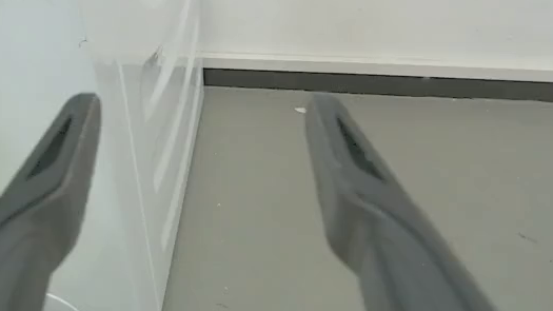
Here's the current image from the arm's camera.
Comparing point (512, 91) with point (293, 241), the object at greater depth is point (512, 91).
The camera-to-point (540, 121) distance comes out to 0.915 m.
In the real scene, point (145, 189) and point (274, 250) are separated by 0.271 m, point to point.
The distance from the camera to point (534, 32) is 0.860 m.
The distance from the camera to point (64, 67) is 0.304 m.
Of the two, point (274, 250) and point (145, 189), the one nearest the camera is point (145, 189).
